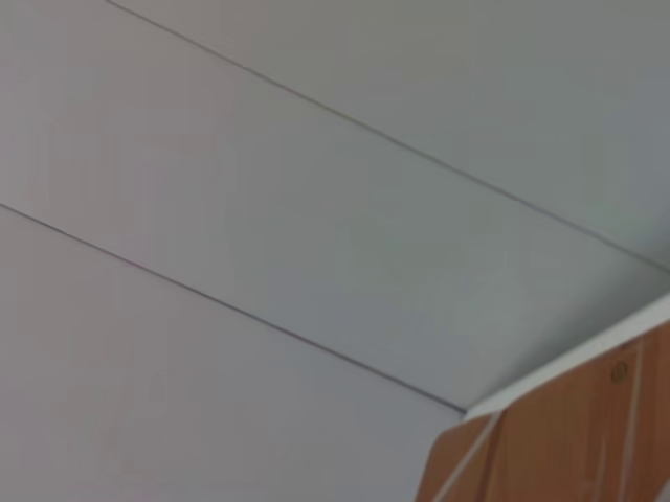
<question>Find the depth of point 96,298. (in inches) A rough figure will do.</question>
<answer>Maybe 33in.</answer>
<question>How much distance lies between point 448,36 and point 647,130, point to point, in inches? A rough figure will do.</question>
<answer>It comes to 8in.</answer>
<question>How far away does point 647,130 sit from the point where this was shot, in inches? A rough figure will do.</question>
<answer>Depth: 23in.</answer>
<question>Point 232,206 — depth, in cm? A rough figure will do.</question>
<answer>Around 77cm.</answer>
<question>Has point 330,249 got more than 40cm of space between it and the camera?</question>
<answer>yes</answer>
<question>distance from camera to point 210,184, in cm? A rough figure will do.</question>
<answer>Close to 75cm.</answer>
